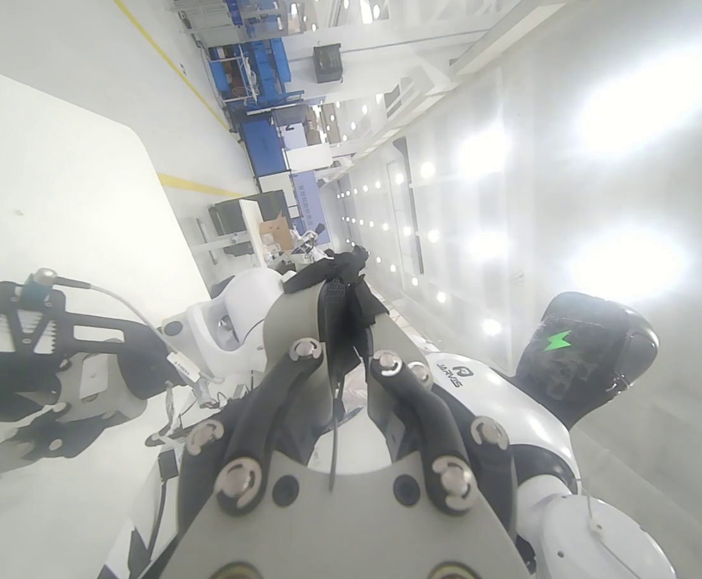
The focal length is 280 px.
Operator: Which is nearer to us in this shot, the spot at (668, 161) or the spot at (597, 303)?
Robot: It looks like the spot at (597, 303) is nearer.
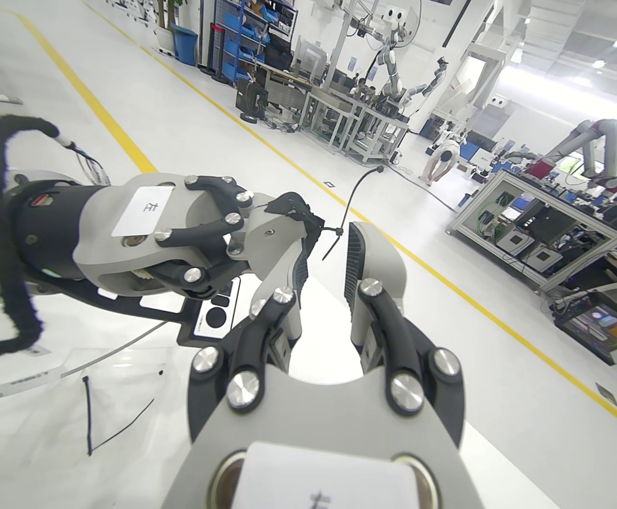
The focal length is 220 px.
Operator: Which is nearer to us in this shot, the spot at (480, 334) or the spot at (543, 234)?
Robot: It looks like the spot at (480, 334) is nearer.
